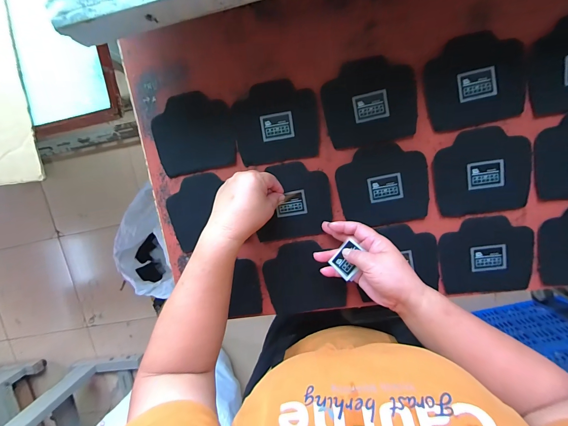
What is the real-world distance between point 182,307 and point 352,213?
10.87 inches

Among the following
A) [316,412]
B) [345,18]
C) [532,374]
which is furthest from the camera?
[345,18]

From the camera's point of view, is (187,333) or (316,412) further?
(187,333)

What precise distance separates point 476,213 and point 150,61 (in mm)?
551

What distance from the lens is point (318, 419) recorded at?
249 millimetres

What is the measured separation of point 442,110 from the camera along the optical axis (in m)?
0.402

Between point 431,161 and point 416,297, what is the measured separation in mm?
202

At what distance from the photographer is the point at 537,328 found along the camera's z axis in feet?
3.599

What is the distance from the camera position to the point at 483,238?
16.73 inches

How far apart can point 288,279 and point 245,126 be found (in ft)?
0.837

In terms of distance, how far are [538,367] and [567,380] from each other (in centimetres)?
3.0

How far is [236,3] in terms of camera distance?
33.2 cm

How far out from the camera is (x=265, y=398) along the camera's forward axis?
28.7 cm

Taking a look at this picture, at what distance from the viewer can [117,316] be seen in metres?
1.596

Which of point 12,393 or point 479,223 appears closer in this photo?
point 479,223

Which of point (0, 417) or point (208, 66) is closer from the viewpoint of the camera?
point (208, 66)

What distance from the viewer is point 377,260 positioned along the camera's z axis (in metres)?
0.353

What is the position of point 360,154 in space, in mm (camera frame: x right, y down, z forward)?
(114, -89, 422)

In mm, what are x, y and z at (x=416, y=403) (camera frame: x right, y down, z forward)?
(118, 170, 250)

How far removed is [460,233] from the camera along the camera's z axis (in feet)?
1.404

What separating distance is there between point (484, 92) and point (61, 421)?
2.175 meters

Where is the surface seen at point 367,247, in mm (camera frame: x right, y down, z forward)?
(114, 48, 386)

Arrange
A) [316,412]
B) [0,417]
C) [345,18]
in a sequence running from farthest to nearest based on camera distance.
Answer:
[0,417], [345,18], [316,412]
